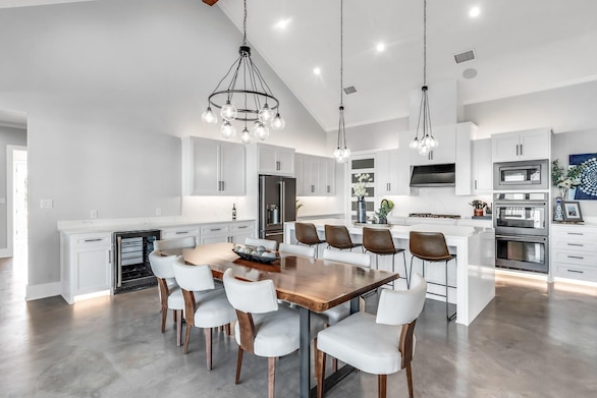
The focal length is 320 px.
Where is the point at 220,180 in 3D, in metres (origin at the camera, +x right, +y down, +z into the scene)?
(-1.37, -0.32, 5.70)

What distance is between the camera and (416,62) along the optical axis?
18.5ft

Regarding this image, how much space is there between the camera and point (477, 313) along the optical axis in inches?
137

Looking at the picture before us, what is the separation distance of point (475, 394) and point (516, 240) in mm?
3749

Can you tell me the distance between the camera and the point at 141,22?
4.88 m

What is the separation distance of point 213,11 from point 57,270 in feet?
15.7

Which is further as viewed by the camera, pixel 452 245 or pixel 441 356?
pixel 452 245

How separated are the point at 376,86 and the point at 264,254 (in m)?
4.98

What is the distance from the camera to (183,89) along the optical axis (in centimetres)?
554

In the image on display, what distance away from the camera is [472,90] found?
5716 millimetres

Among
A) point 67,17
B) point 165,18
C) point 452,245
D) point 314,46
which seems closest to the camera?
point 452,245

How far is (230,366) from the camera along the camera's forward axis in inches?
99.6

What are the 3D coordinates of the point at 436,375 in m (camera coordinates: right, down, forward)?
(1.02, 1.30, 2.36)

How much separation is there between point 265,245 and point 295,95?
4846 mm

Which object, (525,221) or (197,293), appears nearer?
(197,293)

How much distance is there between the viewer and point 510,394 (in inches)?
83.8

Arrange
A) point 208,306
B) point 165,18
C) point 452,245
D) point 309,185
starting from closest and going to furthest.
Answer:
point 208,306, point 452,245, point 165,18, point 309,185

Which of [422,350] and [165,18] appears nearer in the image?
[422,350]

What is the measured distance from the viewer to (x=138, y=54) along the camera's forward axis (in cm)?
495

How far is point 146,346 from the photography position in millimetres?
2871

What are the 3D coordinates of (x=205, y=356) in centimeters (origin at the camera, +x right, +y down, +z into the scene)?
(-76, 130, 268)

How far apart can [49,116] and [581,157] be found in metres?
7.72

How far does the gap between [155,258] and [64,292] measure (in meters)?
2.46
